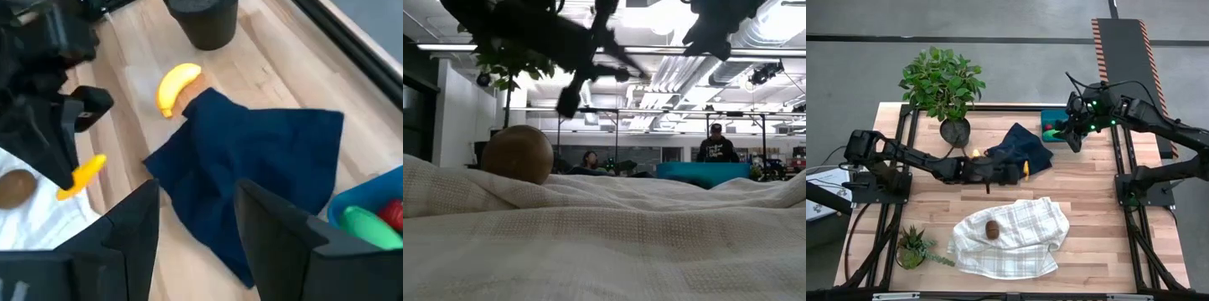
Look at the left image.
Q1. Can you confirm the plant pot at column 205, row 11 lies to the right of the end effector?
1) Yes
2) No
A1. 1)

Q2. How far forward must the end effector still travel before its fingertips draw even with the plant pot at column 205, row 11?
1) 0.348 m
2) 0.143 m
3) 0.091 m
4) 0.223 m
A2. 1)

